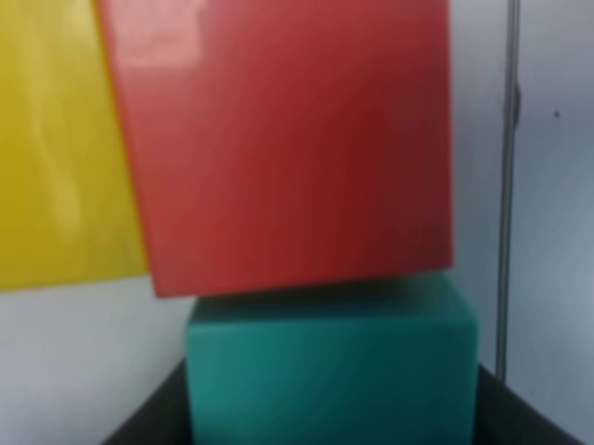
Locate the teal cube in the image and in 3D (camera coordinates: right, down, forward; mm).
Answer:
(329, 362), at (5, 22, 87)

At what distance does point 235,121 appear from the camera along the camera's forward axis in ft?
0.248

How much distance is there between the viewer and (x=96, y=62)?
0.306 feet

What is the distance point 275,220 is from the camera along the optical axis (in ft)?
0.260

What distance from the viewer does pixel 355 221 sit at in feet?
0.262

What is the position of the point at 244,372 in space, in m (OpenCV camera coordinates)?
(-0.008, 0.023, 0.087)

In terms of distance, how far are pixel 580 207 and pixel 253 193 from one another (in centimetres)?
7.3

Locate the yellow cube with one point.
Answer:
[56, 139]

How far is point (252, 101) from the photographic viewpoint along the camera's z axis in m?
0.075

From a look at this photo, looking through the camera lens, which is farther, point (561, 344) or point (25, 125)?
point (561, 344)

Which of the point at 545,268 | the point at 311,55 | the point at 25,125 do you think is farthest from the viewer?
the point at 545,268

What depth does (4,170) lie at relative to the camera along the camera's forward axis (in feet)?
0.317

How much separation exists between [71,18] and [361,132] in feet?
0.169

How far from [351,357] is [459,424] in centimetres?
2.1

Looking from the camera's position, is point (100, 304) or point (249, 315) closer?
point (249, 315)

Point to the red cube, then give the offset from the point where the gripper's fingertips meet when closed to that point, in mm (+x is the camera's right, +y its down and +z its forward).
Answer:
(289,139), offset (-4, -41, -44)

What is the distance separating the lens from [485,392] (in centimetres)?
10.7

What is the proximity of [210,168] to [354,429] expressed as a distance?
4.7 cm

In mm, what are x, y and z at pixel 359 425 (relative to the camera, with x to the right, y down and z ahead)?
(10, 32, 90)

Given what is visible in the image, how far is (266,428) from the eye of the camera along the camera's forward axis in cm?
9.0
